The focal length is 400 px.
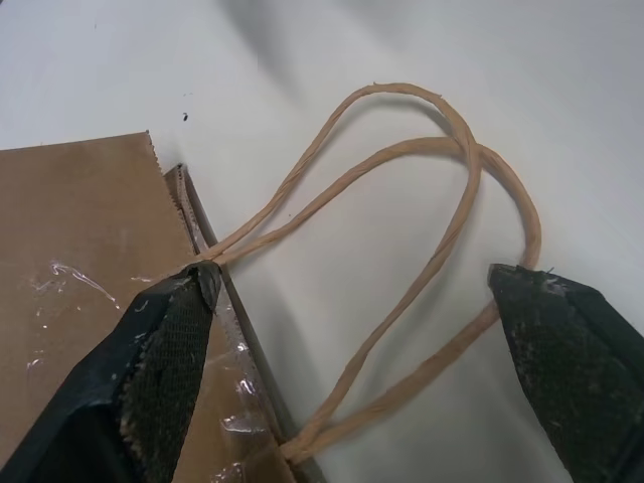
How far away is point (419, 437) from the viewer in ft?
0.326

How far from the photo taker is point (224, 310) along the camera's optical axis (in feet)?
0.435

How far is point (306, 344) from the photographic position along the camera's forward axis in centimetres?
12.4

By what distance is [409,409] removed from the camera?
0.336 feet

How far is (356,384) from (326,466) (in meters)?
0.023

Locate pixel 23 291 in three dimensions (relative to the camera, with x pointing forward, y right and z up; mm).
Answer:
(125, -95, -14)

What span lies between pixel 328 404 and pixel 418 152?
0.258 feet

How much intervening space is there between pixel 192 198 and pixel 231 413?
97mm

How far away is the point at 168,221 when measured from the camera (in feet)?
0.481

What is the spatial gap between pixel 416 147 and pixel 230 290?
0.269 feet

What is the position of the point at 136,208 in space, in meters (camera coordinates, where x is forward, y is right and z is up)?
(0.147, -0.069, 0.014)

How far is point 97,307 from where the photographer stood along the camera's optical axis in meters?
0.128

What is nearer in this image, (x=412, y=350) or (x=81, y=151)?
(x=412, y=350)

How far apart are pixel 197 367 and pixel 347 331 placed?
4.5 centimetres

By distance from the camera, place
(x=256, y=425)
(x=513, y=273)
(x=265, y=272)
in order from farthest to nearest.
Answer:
(x=265, y=272) → (x=256, y=425) → (x=513, y=273)

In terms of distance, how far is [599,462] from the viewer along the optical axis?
6.5cm

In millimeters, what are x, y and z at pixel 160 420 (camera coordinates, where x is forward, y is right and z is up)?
(67, -28, -30)

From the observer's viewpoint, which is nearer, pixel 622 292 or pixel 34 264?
pixel 622 292

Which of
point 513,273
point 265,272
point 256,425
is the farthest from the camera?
point 265,272

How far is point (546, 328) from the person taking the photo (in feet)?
0.253

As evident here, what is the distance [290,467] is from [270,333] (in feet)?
0.132

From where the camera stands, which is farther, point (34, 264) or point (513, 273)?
point (34, 264)

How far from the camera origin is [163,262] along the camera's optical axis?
13.8cm
